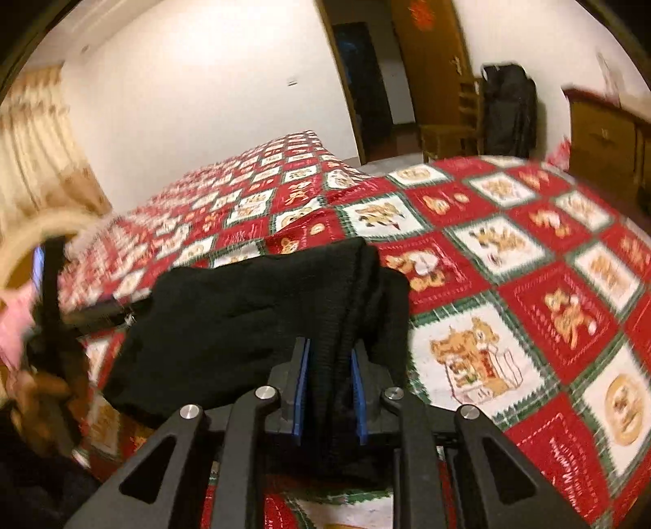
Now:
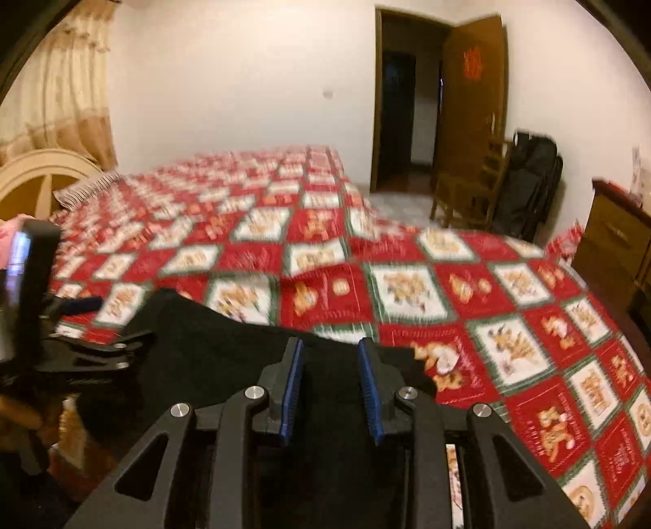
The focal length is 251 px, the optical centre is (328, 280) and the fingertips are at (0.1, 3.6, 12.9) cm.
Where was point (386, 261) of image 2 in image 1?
[358, 199]
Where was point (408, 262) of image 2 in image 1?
[379, 195]
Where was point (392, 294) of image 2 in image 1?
[364, 221]
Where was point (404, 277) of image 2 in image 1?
[376, 207]
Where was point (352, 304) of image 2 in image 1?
[327, 238]
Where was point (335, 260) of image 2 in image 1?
[312, 211]
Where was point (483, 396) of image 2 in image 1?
[471, 289]
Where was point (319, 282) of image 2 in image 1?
[300, 232]
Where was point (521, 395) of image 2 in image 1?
[516, 282]
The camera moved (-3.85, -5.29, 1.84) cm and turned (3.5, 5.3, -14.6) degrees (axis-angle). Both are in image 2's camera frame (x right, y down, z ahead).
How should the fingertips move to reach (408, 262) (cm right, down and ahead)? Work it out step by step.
Same point in image 1: (379, 195)
Lens distortion: too large to triangulate
Estimated depth ≈ 30.0 cm
Right of the camera ≈ 9.9 cm
Down from the camera ≈ -2.2 cm
From the fingertips = (right, down, depth) - fingertips = (9.9, -2.2, 30.0) - (0.1, 3.6, 12.9) = (9.8, -5.8, 17.1) cm
Between the fingers? no
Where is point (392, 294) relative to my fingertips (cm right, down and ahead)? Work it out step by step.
Same point in image 1: (364, 221)
Lens distortion: small
Corrected for the turn = (364, 221) rotated by (-3.5, -5.3, 14.6) degrees = (352, 245)
Shift in y = 245 - 294 = -49 px
Pixels from centre = 245 - 280 = -35 px
Depth = (focal length * move down - pixels from centre * move ahead) / shift = (251 * (-5.29) - (-35) * 1.84) / (-49) = (-1327.79 - (-64.4)) / (-49) = -1263.39 / (-49) = 25.8 cm
Right of the camera ≈ 6.8 cm
Down from the camera ≈ 1.5 cm
From the fingertips = (right, down, depth) - fingertips = (6.8, 1.5, 25.8) - (0.1, 3.6, 12.9) = (6.7, -2.1, 12.9) cm
Between the fingers? no
